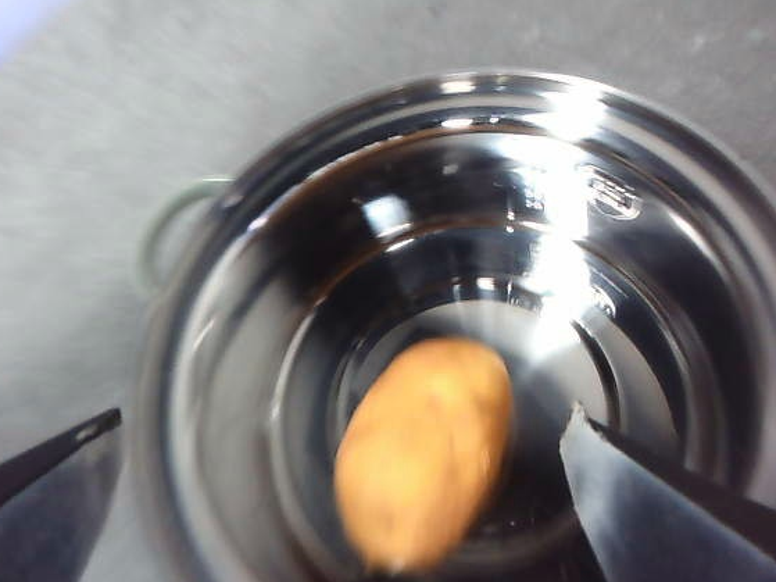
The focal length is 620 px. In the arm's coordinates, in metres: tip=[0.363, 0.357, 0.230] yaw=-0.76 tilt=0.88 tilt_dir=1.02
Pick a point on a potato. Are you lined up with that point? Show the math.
Potato: at (424, 446)
Spot straight below the gripper: (413, 509)
Error right in the picture ≈ 0.006 m
Error up in the picture ≈ 0.022 m
Picture right, in the arm's axes = (cos(yaw), sin(yaw)) = (cos(-0.76), sin(-0.76)) = (0.725, -0.689)
Picture up, in the arm's axes = (-sin(yaw), cos(yaw)) = (0.689, 0.725)
Move = error right × picture right + error up × picture up = 0.006 × (0.725, -0.689) + 0.022 × (0.689, 0.725) = (0.020, 0.012) m
Goal = tip + move = (0.363, 0.357) + (0.020, 0.012) = (0.383, 0.369) m
Length of the move = √(0.020² + 0.012²) = 0.023 m
Lined up (within 0.02 m)? 0.023 ≥ 0.02, so no
